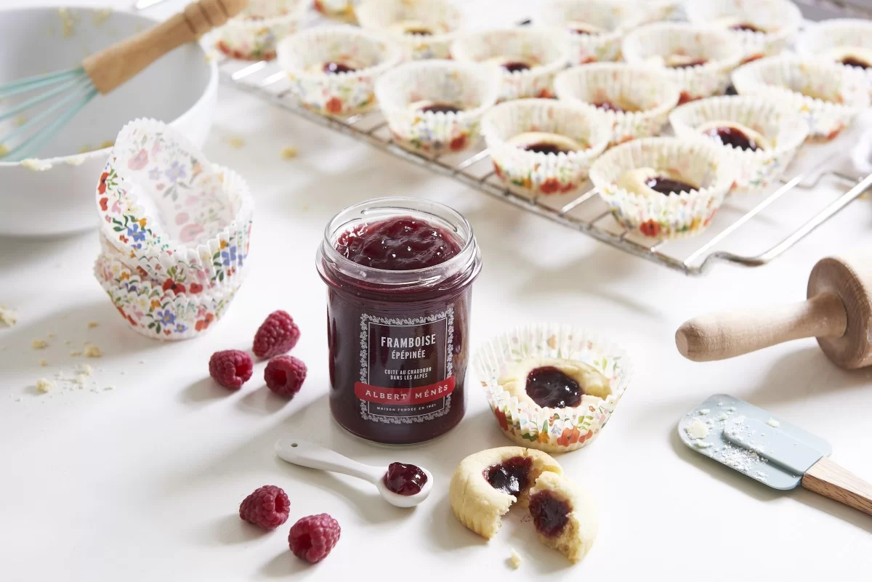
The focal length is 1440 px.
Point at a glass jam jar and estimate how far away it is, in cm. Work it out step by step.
Pixel: (397, 316)
Edge pixels: (397, 443), (400, 197)
Span in the image = √((400 − 397)² + (443 − 197)²) = 246 px
True span ≈ 10.0 cm
Distance from the camera = focal length × true span / span in the image = 1440 × 10.0 / 246 = 58.5 cm
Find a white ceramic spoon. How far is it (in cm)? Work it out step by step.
Pixel: (347, 468)
Edge pixels: (275, 443), (426, 498)
Span in the image = √((426 − 275)² + (498 − 443)²) = 161 px
True span ≈ 6.6 cm
Distance from the camera = focal length × true span / span in the image = 1440 × 6.6 / 161 = 59.0 cm
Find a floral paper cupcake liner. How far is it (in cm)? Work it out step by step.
Pixel: (173, 205)
Edge pixels: (113, 149), (239, 267)
Span in the image = √((239 − 113)² + (267 − 149)²) = 173 px
True span ≈ 7.9 cm
Distance from the camera = focal length × true span / span in the image = 1440 × 7.9 / 173 = 65.8 cm
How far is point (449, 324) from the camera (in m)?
0.584
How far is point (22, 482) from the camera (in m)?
0.592
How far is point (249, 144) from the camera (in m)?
0.851
